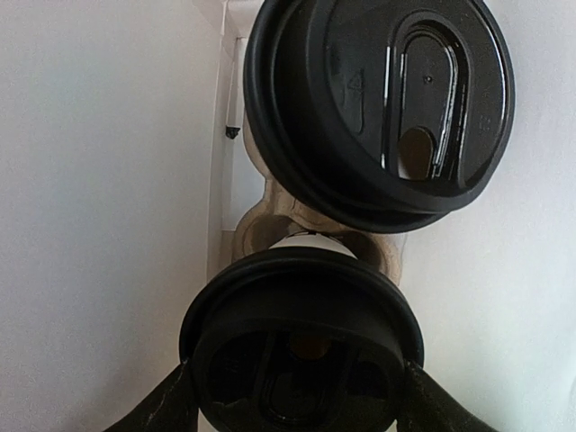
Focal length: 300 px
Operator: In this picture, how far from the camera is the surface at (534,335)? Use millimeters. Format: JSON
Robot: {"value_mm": 171}
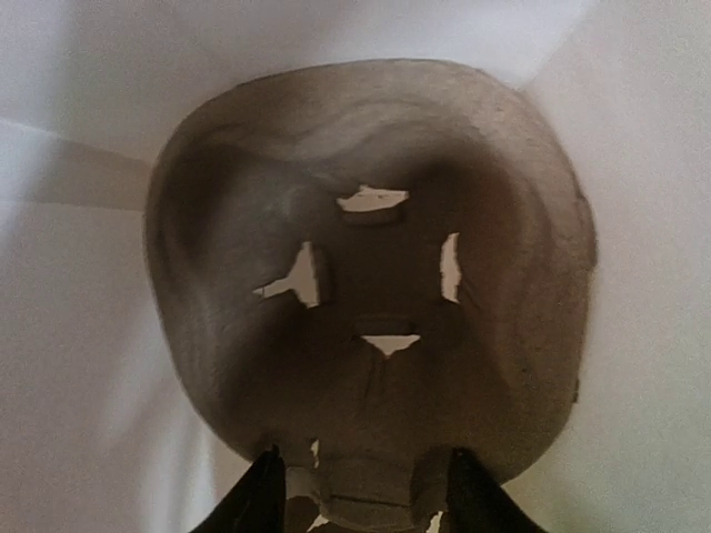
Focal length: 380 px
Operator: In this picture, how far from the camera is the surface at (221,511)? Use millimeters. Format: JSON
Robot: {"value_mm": 62}
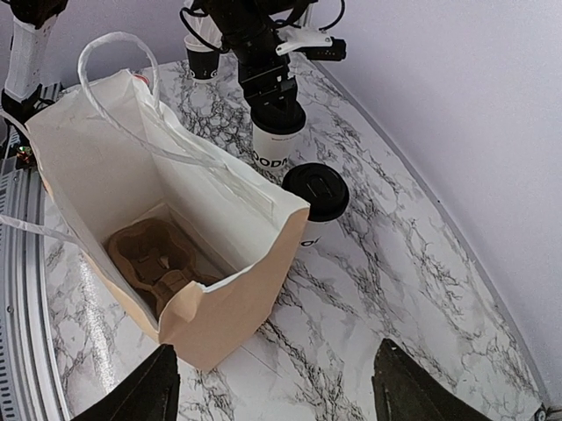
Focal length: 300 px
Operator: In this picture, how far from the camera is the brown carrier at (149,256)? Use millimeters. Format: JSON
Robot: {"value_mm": 408}
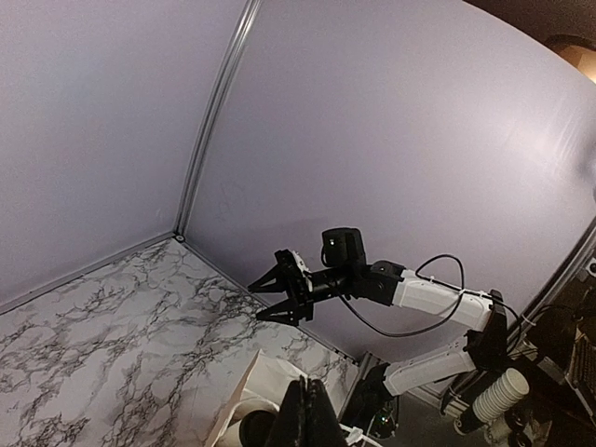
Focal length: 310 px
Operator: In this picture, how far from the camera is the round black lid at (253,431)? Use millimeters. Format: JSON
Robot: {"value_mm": 406}
